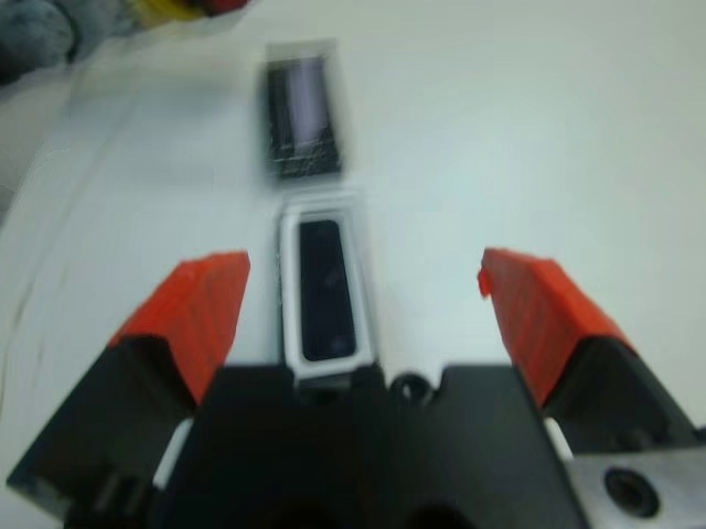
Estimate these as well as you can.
farther item, the spot at pixel [581, 148] vs the spot at pixel [103, 305]: The spot at pixel [581, 148]
farther item, the spot at pixel [619, 284] vs the spot at pixel [66, 173]: The spot at pixel [66, 173]
farther item, the spot at pixel [664, 338] vs the spot at pixel [437, 86]: The spot at pixel [437, 86]
camera range to the spot at pixel [628, 295]: 0.18 m
Distance (the spot at pixel [619, 284], the spot at pixel [664, 338]): 0.03 m
